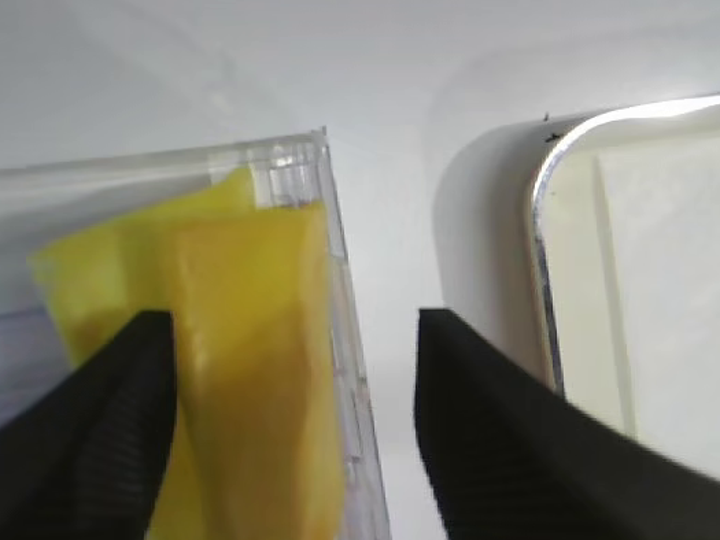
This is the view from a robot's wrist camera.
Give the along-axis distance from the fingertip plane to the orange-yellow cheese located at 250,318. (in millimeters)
I'd say 7 millimeters.
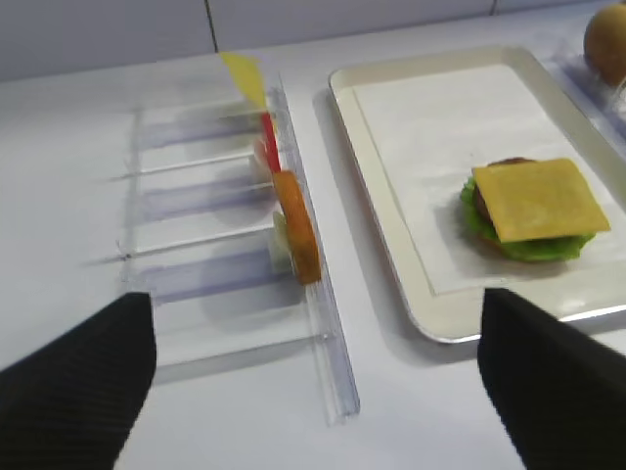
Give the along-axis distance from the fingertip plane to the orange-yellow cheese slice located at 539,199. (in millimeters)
I'd say 285 millimeters.
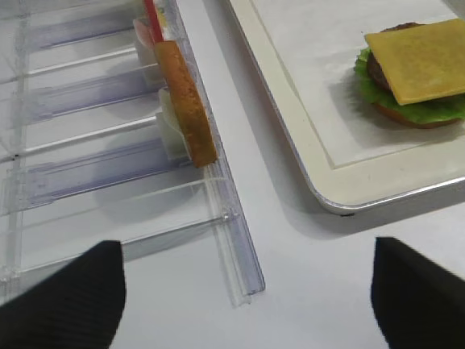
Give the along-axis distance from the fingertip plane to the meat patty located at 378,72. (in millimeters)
I'd say 249 millimeters.
